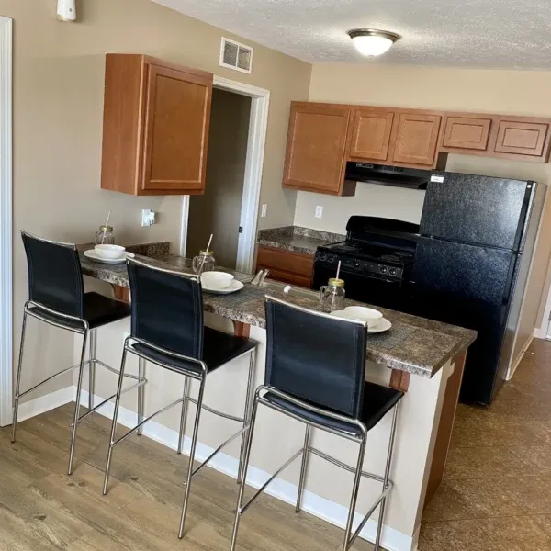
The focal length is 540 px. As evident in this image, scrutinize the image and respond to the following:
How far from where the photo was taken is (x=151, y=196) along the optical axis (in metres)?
3.43

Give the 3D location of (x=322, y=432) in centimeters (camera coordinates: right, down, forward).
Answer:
(21, 69, 237)

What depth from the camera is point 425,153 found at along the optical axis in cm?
404

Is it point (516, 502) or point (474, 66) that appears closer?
point (516, 502)

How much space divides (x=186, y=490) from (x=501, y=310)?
2396 millimetres

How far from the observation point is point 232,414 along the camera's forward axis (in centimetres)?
262

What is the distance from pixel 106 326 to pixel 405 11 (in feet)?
7.43

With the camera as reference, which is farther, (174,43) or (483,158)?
(483,158)

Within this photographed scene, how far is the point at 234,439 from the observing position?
8.73 feet

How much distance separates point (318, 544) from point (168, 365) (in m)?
0.99

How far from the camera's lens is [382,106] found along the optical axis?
420 centimetres

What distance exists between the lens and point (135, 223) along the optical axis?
339 cm

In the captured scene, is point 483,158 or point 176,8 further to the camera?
point 483,158

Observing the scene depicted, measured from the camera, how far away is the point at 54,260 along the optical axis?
8.04ft

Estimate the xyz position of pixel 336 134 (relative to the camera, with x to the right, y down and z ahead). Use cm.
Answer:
(49, -114, 435)

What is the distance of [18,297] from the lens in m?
2.85

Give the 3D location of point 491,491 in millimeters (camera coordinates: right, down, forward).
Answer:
(1124, 1124, 2809)

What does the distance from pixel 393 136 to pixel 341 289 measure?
7.27 ft

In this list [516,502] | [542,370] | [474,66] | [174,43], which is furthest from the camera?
[542,370]

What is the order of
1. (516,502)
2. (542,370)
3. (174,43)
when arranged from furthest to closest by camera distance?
1. (542,370)
2. (174,43)
3. (516,502)

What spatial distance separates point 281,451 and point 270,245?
2235 millimetres

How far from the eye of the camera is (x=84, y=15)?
2.79 m

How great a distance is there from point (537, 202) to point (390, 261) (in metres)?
1.05
